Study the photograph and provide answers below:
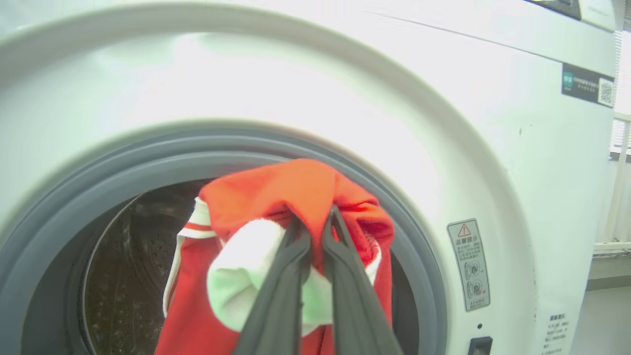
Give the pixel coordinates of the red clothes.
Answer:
(291, 187)

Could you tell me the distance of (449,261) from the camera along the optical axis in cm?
18.9

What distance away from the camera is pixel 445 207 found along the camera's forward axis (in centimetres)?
18.1

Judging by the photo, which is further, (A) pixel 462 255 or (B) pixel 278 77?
(A) pixel 462 255

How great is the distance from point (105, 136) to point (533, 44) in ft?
0.948

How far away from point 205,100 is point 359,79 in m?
0.097

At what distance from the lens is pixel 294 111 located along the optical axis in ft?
0.500

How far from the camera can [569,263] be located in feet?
0.611

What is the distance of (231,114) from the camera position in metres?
0.147

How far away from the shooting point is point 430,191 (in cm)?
17.7

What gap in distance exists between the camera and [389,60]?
0.145 m

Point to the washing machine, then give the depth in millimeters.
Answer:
(493, 147), 161 millimeters

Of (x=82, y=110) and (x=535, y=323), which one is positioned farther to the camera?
(x=535, y=323)

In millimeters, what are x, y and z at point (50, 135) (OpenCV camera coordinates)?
(-159, -34, 135)

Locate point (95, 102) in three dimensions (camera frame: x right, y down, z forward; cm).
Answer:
(-13.1, -5.3, 13.6)

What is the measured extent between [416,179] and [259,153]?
4.41 inches

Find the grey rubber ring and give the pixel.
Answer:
(59,197)

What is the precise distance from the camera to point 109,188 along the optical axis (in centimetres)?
14.5

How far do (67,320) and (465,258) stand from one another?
327mm

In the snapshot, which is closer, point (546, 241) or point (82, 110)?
point (82, 110)
